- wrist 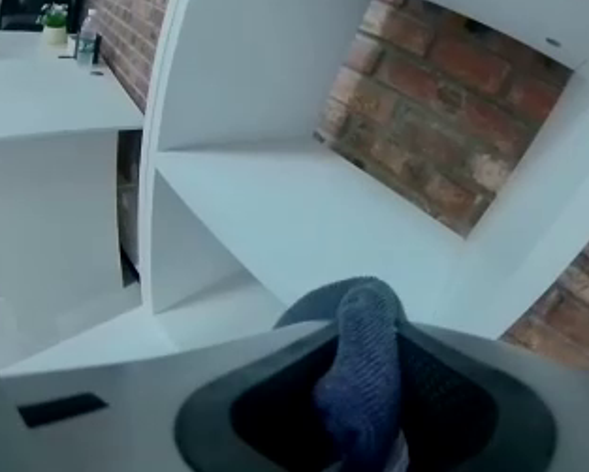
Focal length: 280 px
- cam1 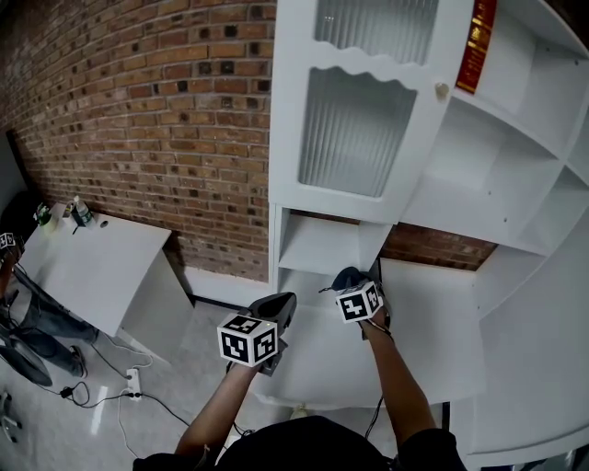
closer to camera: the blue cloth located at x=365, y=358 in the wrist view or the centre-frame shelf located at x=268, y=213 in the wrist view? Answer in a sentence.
Weighing the blue cloth located at x=365, y=358 in the wrist view against the centre-frame shelf located at x=268, y=213 in the wrist view for camera distance, the nearer is the blue cloth.
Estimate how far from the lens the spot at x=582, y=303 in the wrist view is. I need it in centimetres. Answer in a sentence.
The picture puts the spot at x=582, y=303 in the wrist view at a depth of 28.3 centimetres.
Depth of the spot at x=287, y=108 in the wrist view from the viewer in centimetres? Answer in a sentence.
The picture puts the spot at x=287, y=108 in the wrist view at a depth of 31.8 centimetres.
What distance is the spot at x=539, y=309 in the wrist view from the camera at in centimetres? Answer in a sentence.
The picture puts the spot at x=539, y=309 in the wrist view at a depth of 33.1 centimetres.
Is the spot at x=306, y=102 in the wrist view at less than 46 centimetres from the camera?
Yes.
